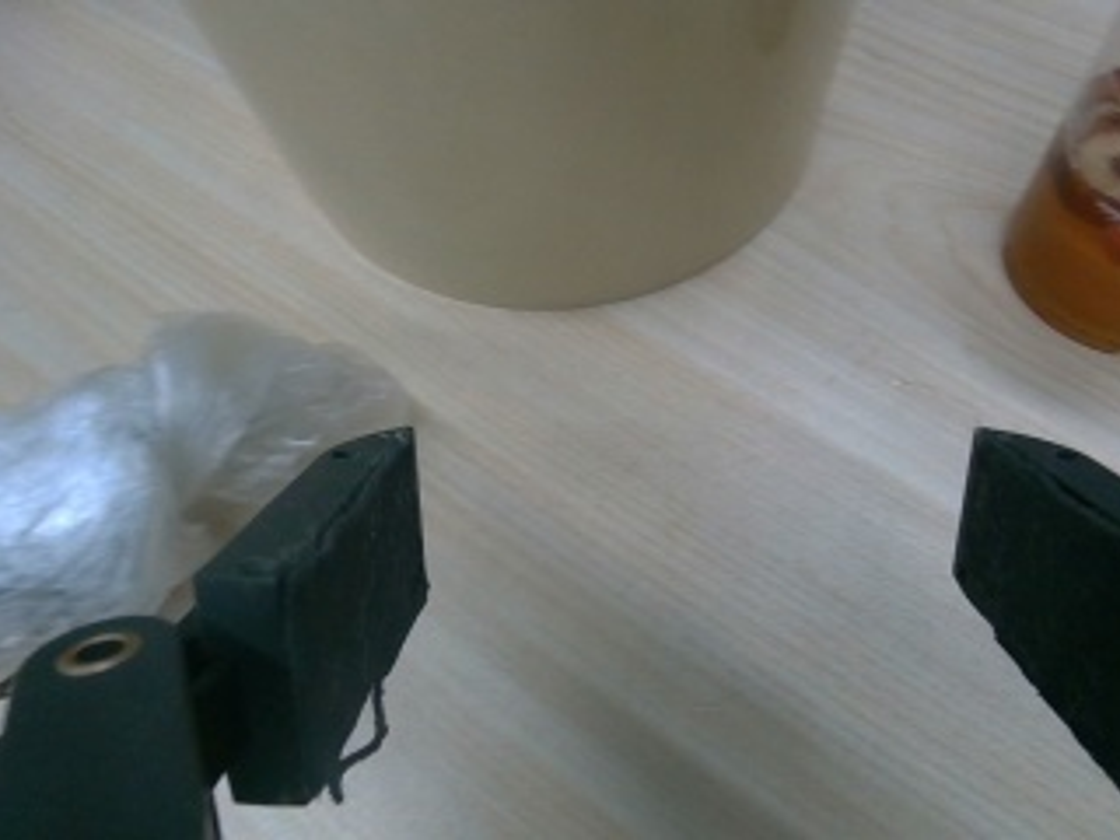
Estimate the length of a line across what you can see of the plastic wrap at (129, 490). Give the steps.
Real size ≈ 3.4 cm
Edges: (80, 380), (171, 584)
Apparent size = √((171 - 80)² + (584 - 380)²) = 223 px
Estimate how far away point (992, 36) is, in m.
0.205
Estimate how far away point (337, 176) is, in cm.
14.8
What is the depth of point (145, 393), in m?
0.116
